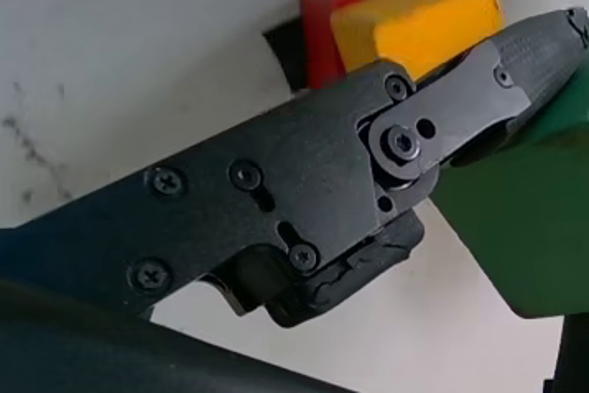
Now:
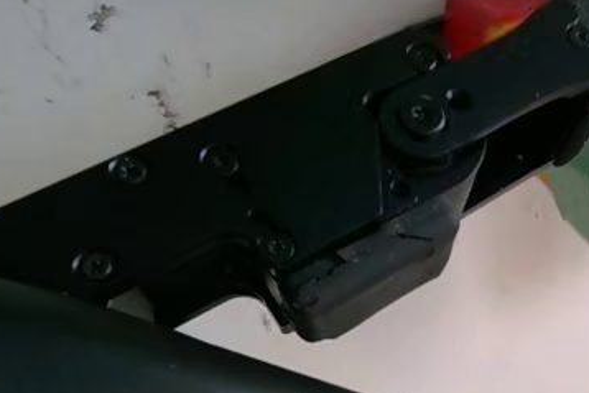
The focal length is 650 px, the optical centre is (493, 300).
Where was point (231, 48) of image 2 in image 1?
[84, 69]
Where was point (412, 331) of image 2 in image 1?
[330, 344]
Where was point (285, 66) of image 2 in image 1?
[145, 82]
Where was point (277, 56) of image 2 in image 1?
[134, 73]
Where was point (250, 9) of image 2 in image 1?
[98, 27]
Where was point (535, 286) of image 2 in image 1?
[450, 284]
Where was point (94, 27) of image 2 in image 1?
out of view
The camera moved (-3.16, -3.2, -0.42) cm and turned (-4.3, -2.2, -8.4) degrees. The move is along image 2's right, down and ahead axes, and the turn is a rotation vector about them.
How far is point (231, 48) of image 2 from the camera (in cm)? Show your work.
Same point in image 1: (84, 69)
Lens distortion: small
With the camera's turn undone = (84, 69) rotated by (4.3, 2.2, 8.4) degrees = (147, -38)
Parallax in y = -38 − 48 = -86 px
Pixels from centre = -38 − 300 = -338 px
Depth = (focal length × move down − pixels from centre × move ahead) / parallax = (650 × (-3.2) − (-338) × (-0.42)) / (-86) = (-2080 − 141.96) / (-86) = -2221.96 / (-86) = 25.8 cm
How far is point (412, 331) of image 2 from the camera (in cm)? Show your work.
Same point in image 1: (330, 344)
Lens distortion: small
With the camera's turn undone = (330, 344) rotated by (4.3, 2.2, 8.4) degrees = (355, 273)
Parallax in y = 273 − 331 = -58 px
Pixels from centre = 273 − 300 = -27 px
Depth = (focal length × move down − pixels from centre × move ahead) / parallax = (650 × (-3.2) − (-27) × (-0.42)) / (-58) = (-2080 − 11.34) / (-58) = -2091.34 / (-58) = 36.1 cm
